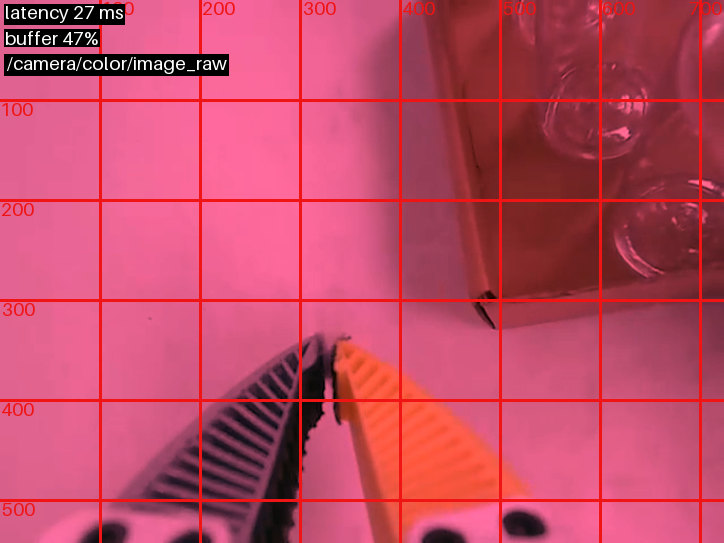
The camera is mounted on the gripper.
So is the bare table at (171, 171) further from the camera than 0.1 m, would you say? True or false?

True.

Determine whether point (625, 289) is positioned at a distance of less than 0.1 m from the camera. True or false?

False.

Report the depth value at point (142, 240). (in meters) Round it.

About 0.24 m.

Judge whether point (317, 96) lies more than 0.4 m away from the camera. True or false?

False.

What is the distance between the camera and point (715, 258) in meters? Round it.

About 0.16 m.

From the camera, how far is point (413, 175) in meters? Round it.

About 0.20 m.

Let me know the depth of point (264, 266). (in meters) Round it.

About 0.21 m.

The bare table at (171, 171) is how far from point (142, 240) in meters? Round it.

About 0.03 m.

